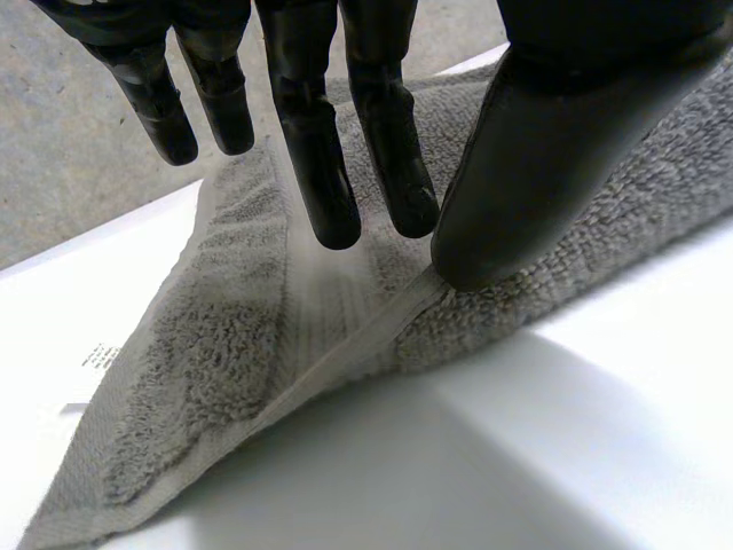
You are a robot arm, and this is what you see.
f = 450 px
Of the spot at pixel (x=121, y=164) and the spot at pixel (x=345, y=397), the camera is closer to the spot at pixel (x=345, y=397).
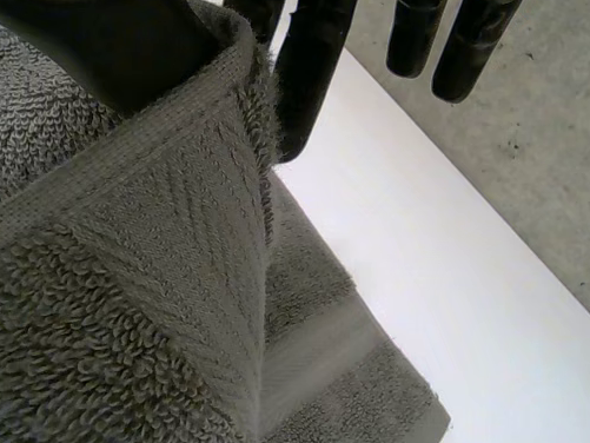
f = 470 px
Of the spot at pixel (x=589, y=101) and the spot at pixel (x=436, y=103), the camera is closer to the spot at pixel (x=589, y=101).
